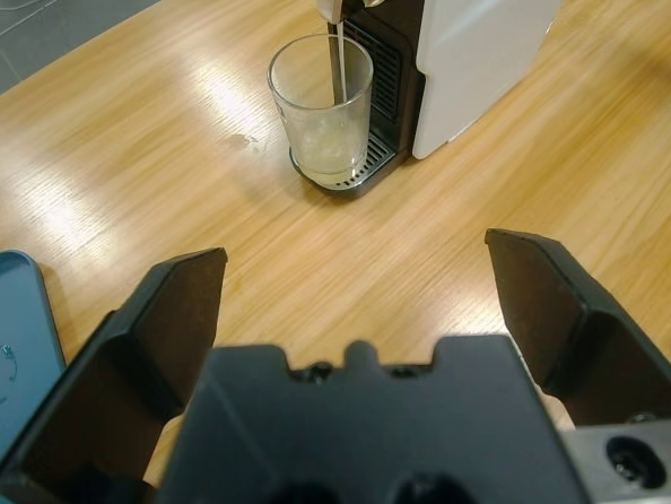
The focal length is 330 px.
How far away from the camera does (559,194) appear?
1.018 ft

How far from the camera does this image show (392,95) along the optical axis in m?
0.264

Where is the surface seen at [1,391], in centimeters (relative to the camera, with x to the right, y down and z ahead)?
(-26.7, 11.1, 26.4)

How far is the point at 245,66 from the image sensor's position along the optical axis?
1.332 ft

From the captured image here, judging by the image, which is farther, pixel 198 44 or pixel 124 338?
pixel 198 44

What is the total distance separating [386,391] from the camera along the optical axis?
4.8cm

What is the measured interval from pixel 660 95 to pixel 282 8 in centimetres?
45.4

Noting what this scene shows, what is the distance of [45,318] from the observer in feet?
0.911

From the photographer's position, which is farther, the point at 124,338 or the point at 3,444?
the point at 3,444

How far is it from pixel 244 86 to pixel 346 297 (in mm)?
272

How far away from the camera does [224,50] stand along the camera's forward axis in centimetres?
42.0

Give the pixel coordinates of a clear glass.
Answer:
(321, 104)

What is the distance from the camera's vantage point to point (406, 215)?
31.1 centimetres

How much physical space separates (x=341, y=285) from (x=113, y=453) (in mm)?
224

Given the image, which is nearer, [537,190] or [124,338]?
[124,338]

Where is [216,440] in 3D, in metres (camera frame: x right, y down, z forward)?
(-0.016, 0.025, 0.044)

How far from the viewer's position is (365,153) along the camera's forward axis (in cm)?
29.4

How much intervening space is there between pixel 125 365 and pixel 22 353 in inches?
11.73
